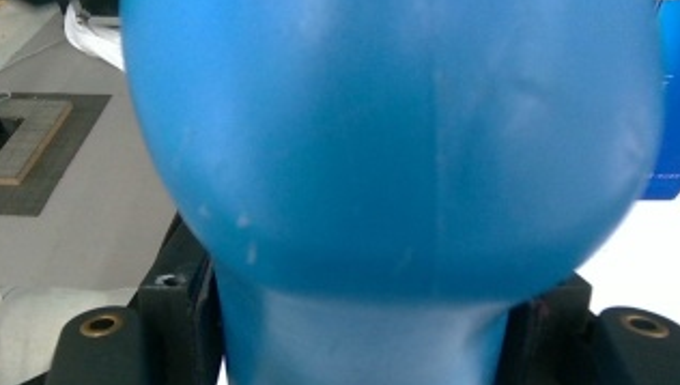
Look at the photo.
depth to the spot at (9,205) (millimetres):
1231
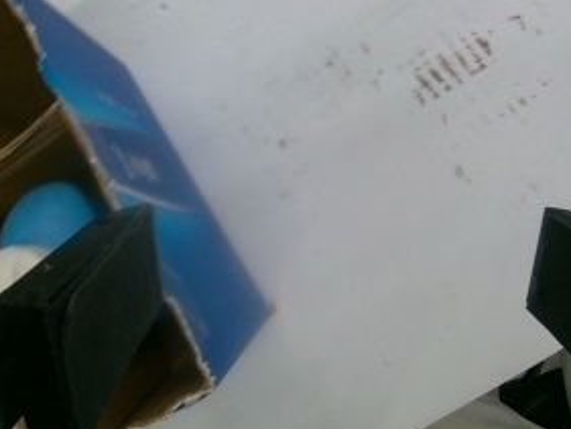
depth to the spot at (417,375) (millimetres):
351
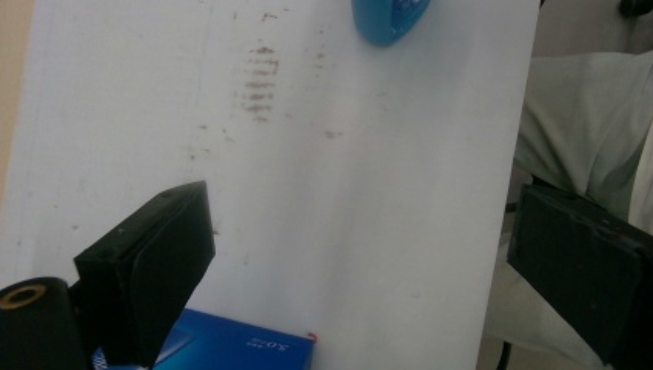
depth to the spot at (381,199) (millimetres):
302
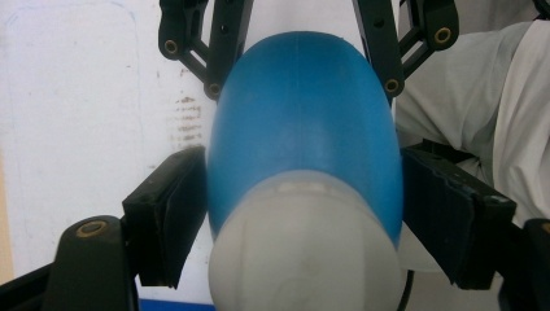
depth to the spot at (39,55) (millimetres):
352
